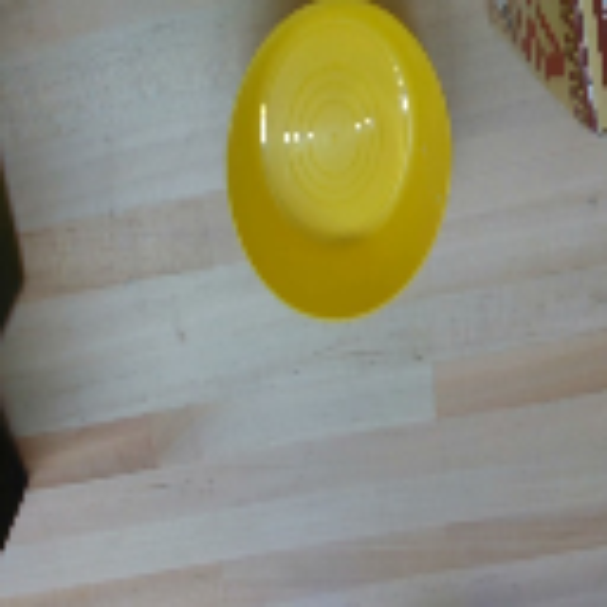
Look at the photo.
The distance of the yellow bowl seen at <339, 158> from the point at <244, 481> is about 19.5 cm.
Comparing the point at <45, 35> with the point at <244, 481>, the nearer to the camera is the point at <45, 35>.
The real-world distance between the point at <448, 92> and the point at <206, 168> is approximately 14.6 cm.
